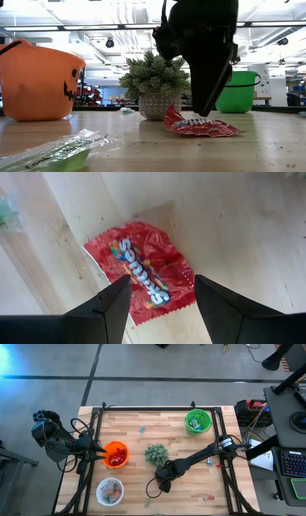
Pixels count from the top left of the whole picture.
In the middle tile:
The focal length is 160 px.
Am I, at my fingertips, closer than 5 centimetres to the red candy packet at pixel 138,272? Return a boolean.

True

